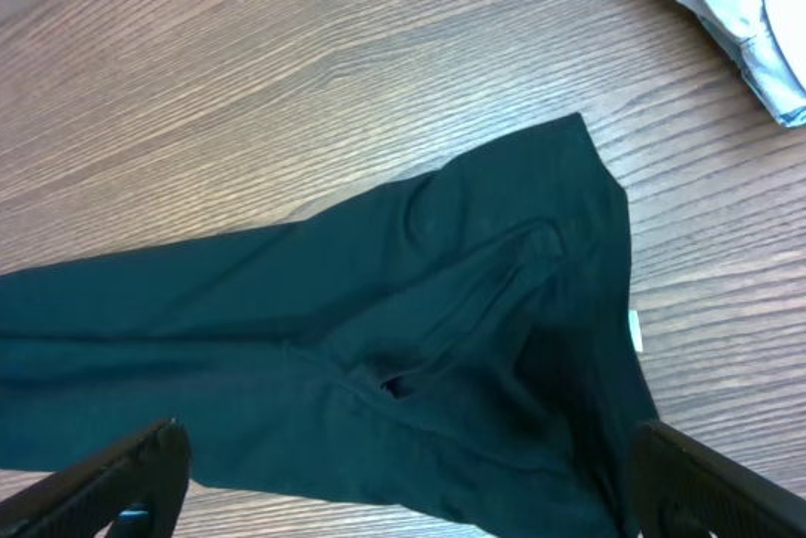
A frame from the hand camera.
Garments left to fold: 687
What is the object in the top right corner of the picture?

It is a partly visible silvery object with a crinkled, shiny surface.

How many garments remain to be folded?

There are 687 garments left to fold.

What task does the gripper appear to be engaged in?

Handling or folding a piece of fabric.

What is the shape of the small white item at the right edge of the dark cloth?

The visible part of the small white item is roughly rectangular.

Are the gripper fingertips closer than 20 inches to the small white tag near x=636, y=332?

Yes.

